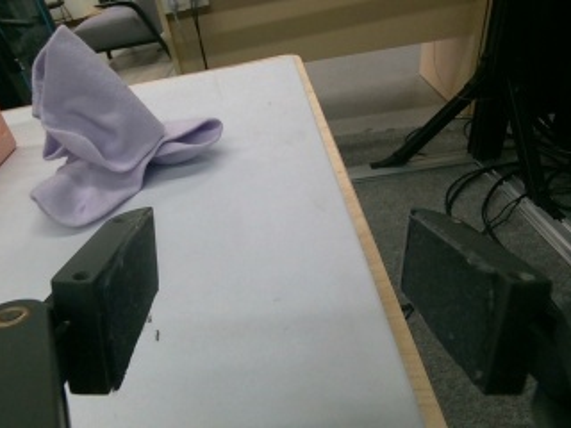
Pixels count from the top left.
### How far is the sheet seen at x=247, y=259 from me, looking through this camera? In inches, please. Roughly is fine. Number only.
7

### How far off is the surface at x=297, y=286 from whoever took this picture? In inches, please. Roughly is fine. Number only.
7

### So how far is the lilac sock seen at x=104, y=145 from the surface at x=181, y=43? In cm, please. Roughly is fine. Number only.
139

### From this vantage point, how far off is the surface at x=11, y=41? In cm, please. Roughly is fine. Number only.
137

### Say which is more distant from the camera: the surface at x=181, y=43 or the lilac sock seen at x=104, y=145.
surface at x=181, y=43

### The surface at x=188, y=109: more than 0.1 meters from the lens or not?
Yep

